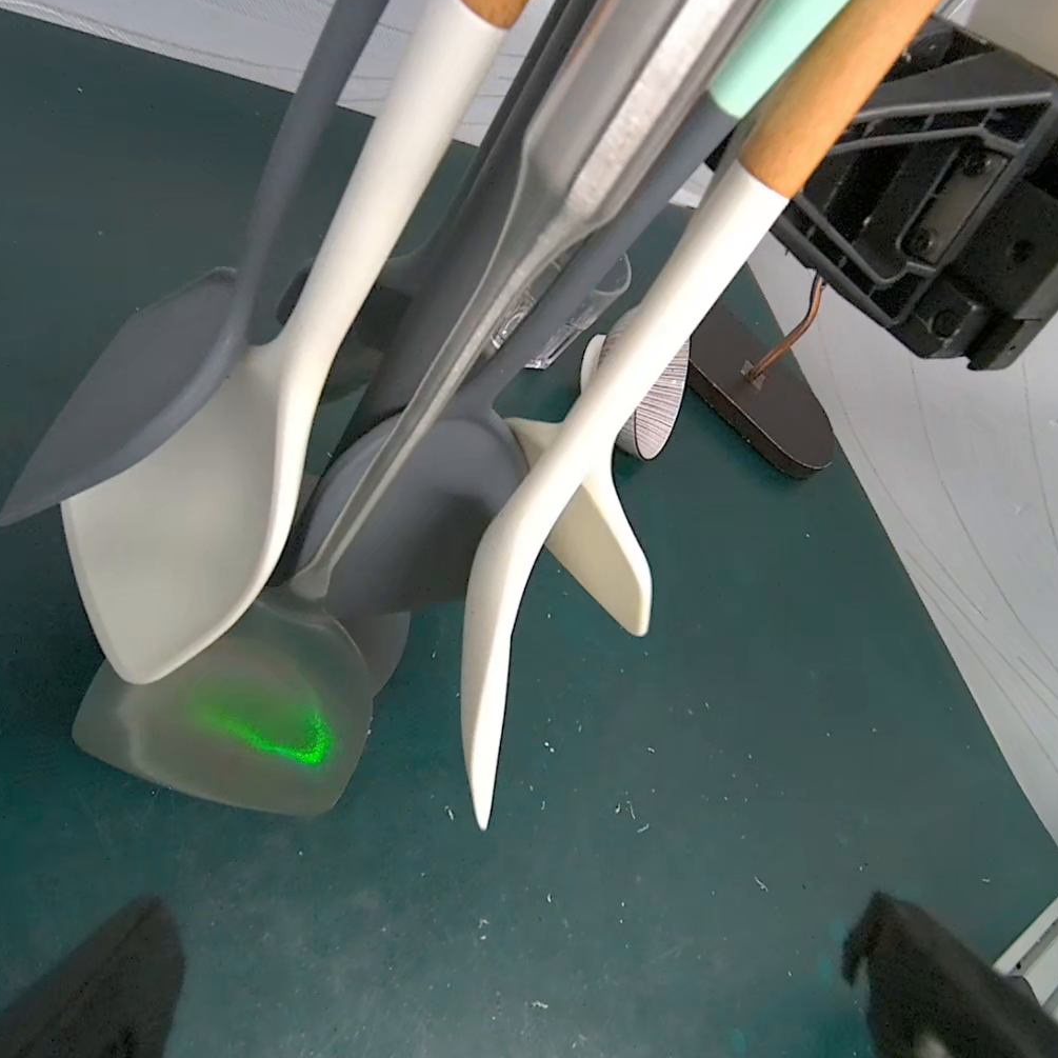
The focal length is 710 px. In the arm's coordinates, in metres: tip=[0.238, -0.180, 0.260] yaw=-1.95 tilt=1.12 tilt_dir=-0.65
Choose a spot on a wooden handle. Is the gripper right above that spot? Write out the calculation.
Wooden handle: at (809, 106)
Spot straight below the gripper: (211, 1000)
Gap right in the picture ≈ 0.017 m
Gap up in the picture ≈ 0.106 m
Picture right, in the arm's axes = (cos(yaw), sin(yaw)) = (cos(-1.95), sin(-1.95)) = (-0.370, -0.929)
Picture up, in the arm's axes = (-sin(yaw), cos(yaw)) = (0.929, -0.370)
Move = gap right × picture right + gap up × picture up = 0.017 × (-0.370, -0.929) + 0.106 × (0.929, -0.370) = (0.092, -0.055) m
New position = tip + move = (0.238, -0.180) + (0.092, -0.055) = (0.330, -0.235) m
Distance to move = √(0.092² + (-0.055)²) = 0.107 m
Lined up (within 0.02 m)? 0.107 ≥ 0.02, so no
